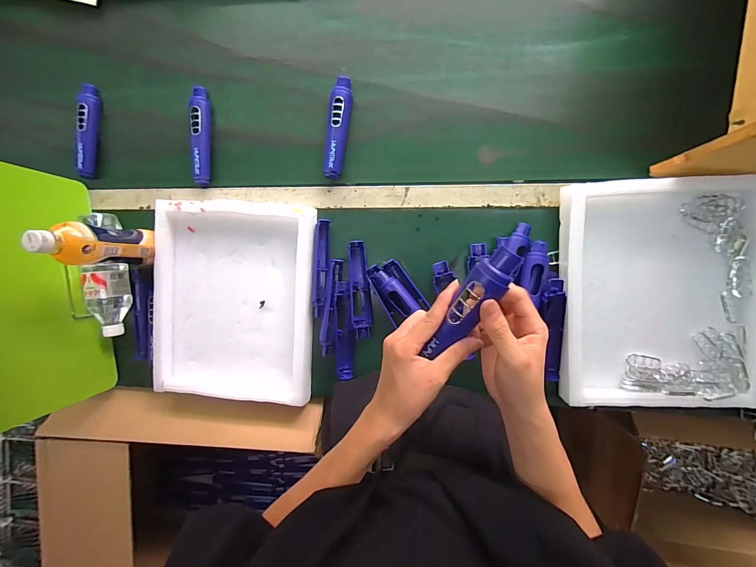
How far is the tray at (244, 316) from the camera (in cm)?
62.3
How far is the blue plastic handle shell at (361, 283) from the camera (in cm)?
61.6
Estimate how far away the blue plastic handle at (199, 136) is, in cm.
62.5
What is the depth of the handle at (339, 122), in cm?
60.1
